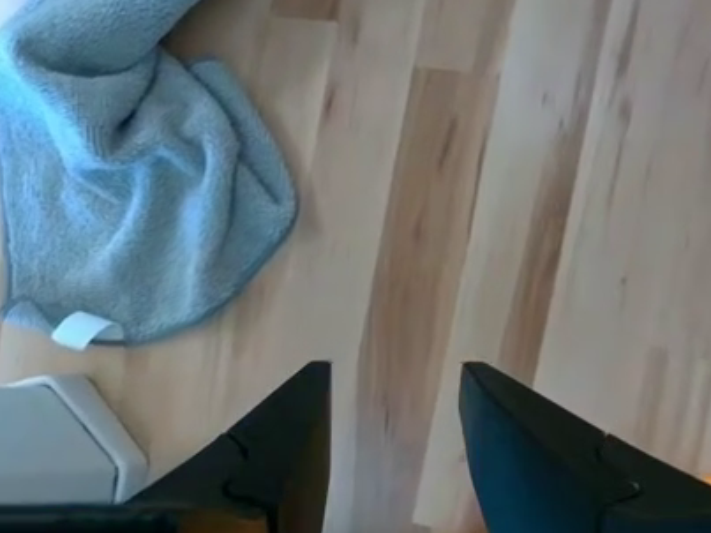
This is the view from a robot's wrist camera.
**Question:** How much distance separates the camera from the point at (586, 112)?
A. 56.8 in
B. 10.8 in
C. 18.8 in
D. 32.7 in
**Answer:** B

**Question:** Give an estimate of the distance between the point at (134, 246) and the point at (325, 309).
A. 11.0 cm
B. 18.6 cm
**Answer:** A

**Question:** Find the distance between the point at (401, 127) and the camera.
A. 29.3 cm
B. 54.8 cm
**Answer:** A

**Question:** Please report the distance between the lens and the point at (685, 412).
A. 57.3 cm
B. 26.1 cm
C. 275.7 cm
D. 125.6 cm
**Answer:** B

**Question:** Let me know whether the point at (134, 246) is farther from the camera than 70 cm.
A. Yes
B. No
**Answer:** B

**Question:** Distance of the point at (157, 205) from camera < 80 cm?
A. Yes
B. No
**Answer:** A

